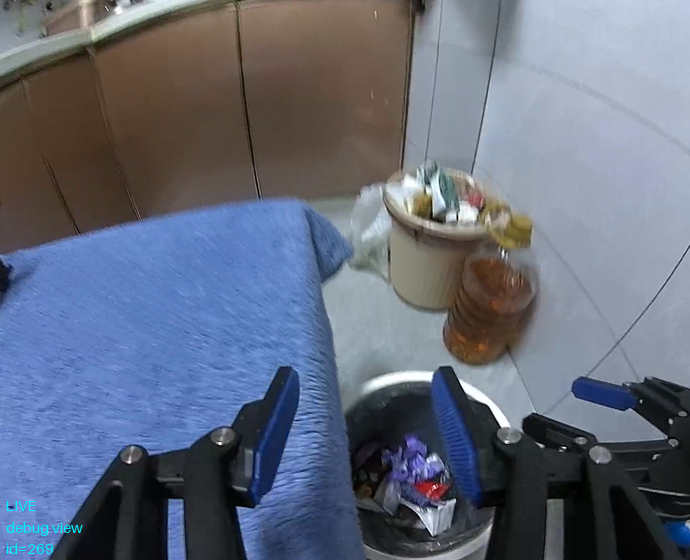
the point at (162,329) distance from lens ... 20 cm.
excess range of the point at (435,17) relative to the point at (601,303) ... 13 cm.
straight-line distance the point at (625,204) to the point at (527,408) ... 48 cm.
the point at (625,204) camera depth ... 33 cm.
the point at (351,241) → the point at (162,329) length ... 69 cm.
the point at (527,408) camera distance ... 60 cm.
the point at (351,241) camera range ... 86 cm.
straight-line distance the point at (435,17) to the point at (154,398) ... 82 cm.
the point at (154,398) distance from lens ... 16 cm.
